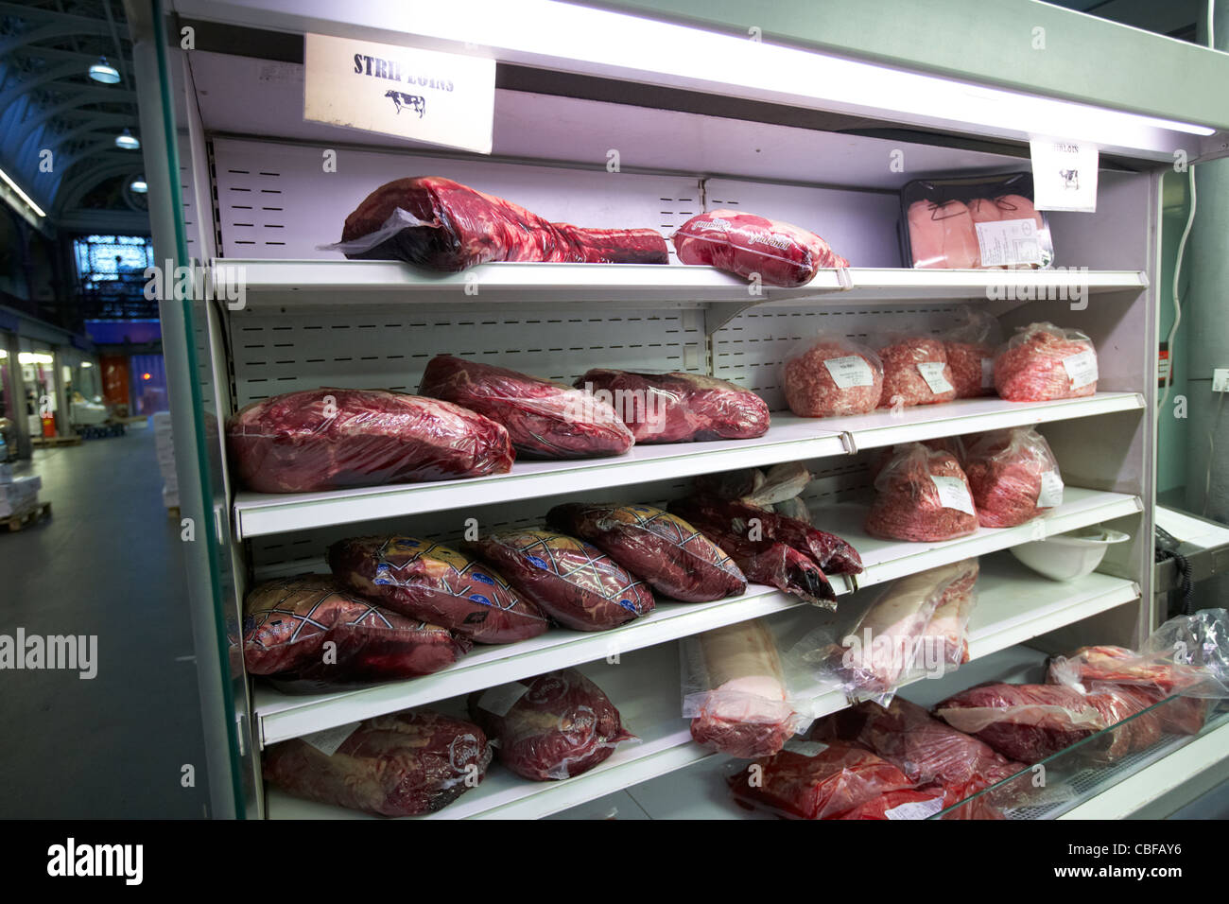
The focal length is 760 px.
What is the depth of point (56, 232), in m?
1.815
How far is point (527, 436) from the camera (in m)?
1.266
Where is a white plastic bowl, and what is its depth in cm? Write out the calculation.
Location: (1068, 552)
Opposite edges: (1021, 561), (1130, 538)
Size in the image = √((1130 − 1021)² + (561 − 538)²) = 111 px
Physical size ≈ 28.0 cm
Distance = focal length × physical size / size in the image = 760 × 28.0 / 111 = 191.7 cm
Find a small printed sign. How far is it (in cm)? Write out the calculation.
Location: (400, 91)
Opposite edges: (303, 69), (493, 111)
Size in the image = √((493 − 303)² + (111 − 69)²) = 195 px
Physical size ≈ 25.5 cm
Distance = focal length × physical size / size in the image = 760 × 25.5 / 195 = 99.4 cm
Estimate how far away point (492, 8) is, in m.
1.004
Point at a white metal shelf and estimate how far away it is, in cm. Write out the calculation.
Location: (659, 460)
Opposite edges: (234, 522), (1138, 399)
Size in the image = √((1138 − 234)² + (522 − 399)²) = 912 px
Physical size ≈ 153.5 cm
Distance = focal length × physical size / size in the image = 760 × 153.5 / 912 = 127.9 cm
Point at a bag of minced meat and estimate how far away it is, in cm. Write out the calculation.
Location: (922, 498)
Opposite edges: (872, 504), (971, 494)
Size in the image = √((971 − 872)² + (504 − 494)²) = 100 px
Physical size ≈ 22.0 cm
Distance = focal length × physical size / size in the image = 760 × 22.0 / 100 = 167.2 cm
